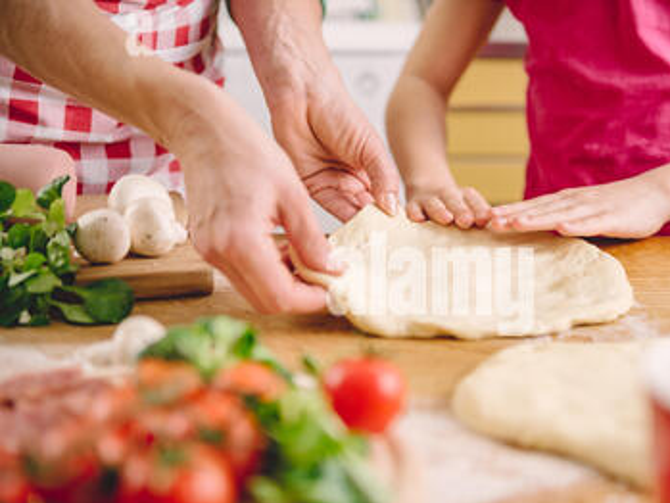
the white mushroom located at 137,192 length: 2 in
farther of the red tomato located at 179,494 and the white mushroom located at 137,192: the white mushroom
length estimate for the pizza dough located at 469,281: 10 in
